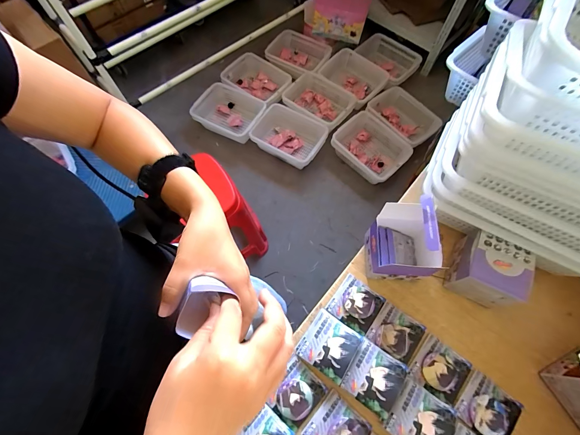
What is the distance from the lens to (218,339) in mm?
203

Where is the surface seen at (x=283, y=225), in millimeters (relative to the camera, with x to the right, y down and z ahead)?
(-32, 36, 1369)

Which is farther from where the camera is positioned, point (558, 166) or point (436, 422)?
point (436, 422)

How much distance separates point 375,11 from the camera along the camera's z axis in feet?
6.055

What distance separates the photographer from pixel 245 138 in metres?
1.493

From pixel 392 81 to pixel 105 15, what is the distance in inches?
64.18

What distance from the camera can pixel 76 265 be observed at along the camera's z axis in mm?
183

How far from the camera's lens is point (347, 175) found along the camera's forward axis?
146.7cm

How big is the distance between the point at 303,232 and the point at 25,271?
1.208m

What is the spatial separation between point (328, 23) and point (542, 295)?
66.69 inches

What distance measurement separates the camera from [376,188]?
1411 mm

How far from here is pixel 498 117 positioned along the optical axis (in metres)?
0.364

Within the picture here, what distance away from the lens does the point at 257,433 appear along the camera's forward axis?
430mm

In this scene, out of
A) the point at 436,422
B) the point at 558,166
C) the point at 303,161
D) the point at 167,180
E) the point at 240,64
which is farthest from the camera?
the point at 240,64

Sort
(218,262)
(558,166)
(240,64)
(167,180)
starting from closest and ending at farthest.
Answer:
(218,262) → (167,180) → (558,166) → (240,64)

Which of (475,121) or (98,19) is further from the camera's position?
(98,19)

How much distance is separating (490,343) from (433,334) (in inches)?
4.27

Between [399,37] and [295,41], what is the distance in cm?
64.8

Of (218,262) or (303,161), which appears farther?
(303,161)

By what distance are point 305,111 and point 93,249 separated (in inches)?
57.58

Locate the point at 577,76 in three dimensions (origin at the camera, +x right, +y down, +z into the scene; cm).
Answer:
(30.3, -14.8, 29.8)

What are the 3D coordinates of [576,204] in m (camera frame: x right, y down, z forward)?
(0.398, -0.019, 0.393)

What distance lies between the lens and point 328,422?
1.461ft
